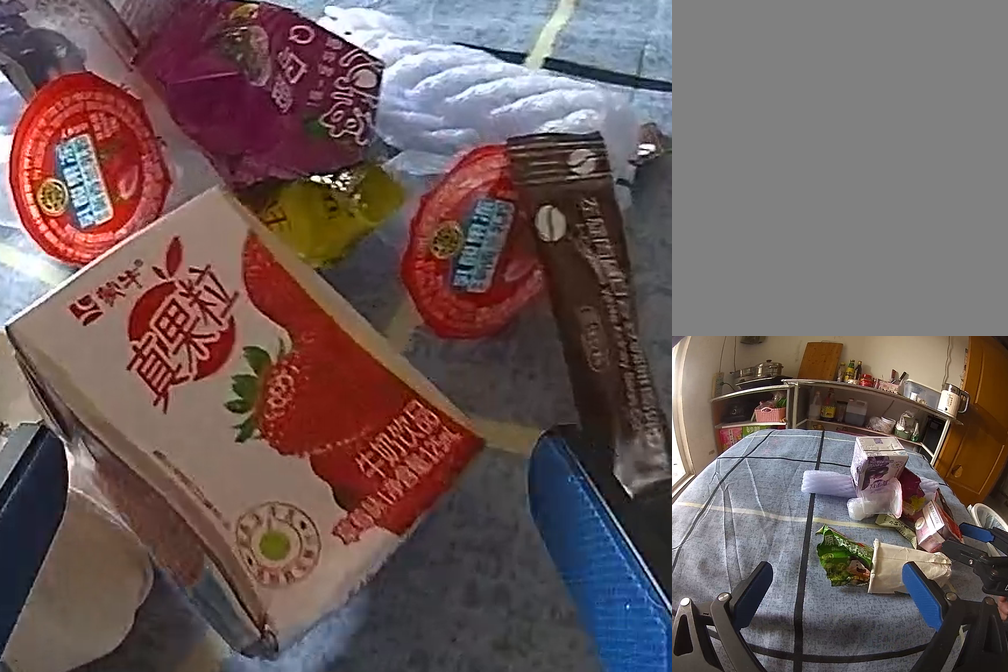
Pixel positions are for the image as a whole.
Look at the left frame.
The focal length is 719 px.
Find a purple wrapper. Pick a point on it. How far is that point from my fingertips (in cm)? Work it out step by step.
Where the fingertips would meet: at (299, 450), depth ≈ 12.9 cm
Purple wrapper: at (287, 84), depth ≈ 16.5 cm
Forward = object depth − fingertip depth = 16.5 − 12.9 = 3.6 cm
Right of the fingertips ≈ -0.2 cm
Down from the fingertips ≈ -7.6 cm
Total distance = √(forward² + right² + down²) = √(3.6² + (-0.2)² + (-7.6)²) = 8.4 cm
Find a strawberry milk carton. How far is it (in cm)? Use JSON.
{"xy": [252, 414], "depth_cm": 11.6}
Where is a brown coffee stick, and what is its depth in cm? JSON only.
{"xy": [601, 306], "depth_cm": 13.8}
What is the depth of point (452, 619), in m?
0.12
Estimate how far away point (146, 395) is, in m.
0.11
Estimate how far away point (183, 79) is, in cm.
16.2
